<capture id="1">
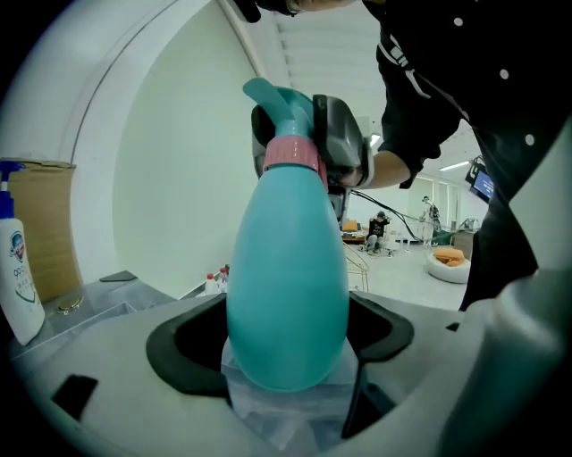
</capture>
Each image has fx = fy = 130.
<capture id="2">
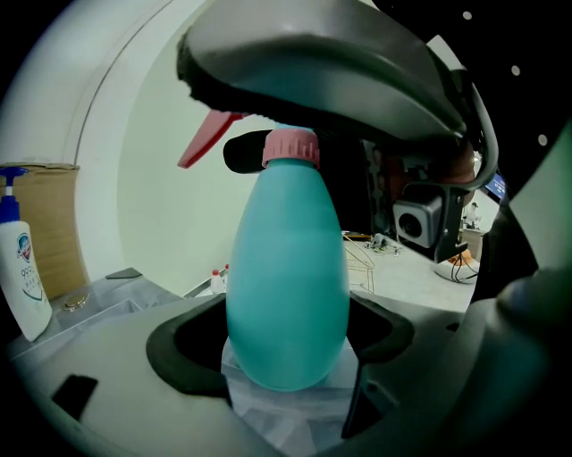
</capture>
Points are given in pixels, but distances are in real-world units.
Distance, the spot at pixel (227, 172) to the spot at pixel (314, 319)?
38.2in
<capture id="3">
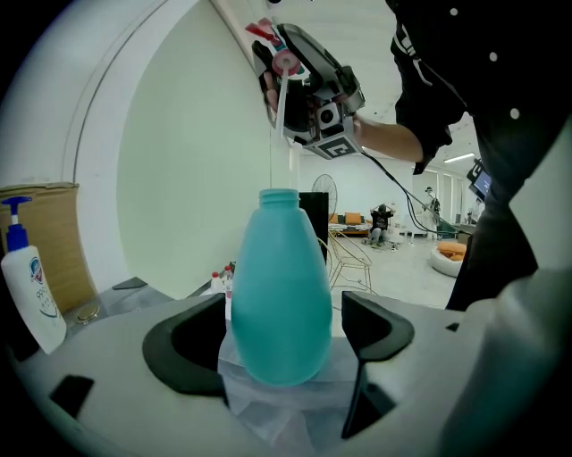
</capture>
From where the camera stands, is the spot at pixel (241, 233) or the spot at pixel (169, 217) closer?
The spot at pixel (169, 217)
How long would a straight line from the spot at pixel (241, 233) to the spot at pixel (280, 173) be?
62.9in
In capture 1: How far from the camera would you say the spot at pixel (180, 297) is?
20.6in
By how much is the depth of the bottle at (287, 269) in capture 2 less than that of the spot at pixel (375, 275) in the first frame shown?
81.1in
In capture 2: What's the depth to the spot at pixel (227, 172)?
32.8in
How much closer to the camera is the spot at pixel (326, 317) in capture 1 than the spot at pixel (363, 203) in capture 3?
159.7in
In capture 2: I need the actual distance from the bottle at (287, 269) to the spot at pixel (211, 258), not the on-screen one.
33.0in
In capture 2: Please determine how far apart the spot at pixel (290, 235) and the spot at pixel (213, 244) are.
32.6in
